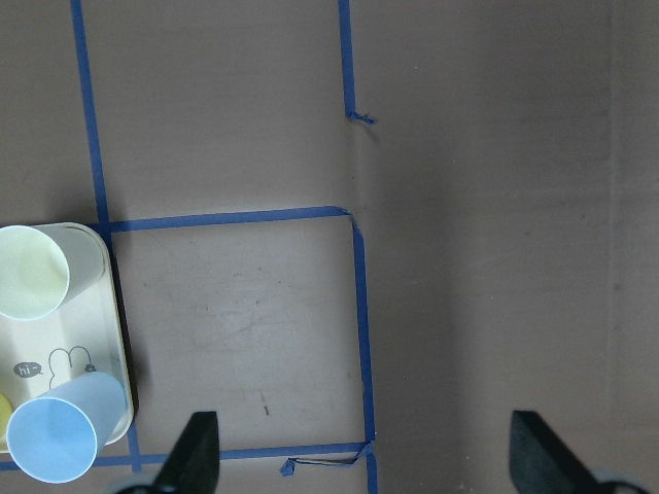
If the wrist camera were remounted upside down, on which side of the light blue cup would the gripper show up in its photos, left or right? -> left
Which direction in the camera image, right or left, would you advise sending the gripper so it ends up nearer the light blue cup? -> left
